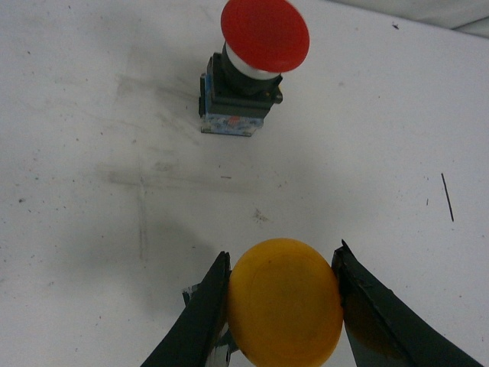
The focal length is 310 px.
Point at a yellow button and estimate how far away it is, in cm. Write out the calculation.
Position in the image: (284, 306)
Endpoints: (228, 302), (340, 302)
Size in the image = 340 − 228 = 112 px
True size ≈ 3.1 cm
Distance from the camera = focal length × true size / size in the image = 310 × 3.1 / 112 = 8.6 cm
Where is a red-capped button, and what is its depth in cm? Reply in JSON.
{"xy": [265, 32], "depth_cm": 12.1}
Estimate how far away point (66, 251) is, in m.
0.15
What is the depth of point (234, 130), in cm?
18.1
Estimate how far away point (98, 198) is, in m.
0.16
